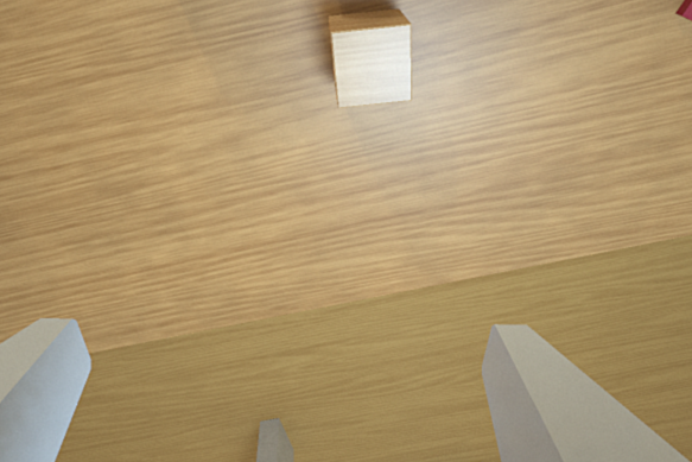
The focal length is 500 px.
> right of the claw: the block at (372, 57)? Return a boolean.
true
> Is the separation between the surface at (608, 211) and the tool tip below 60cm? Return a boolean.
true
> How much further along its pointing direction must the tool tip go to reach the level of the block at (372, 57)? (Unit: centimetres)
about 23.1cm
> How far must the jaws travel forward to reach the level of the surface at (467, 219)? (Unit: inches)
about 11.1in
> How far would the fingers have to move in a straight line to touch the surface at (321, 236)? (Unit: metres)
about 0.326m
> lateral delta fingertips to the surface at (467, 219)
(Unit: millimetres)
right 123mm
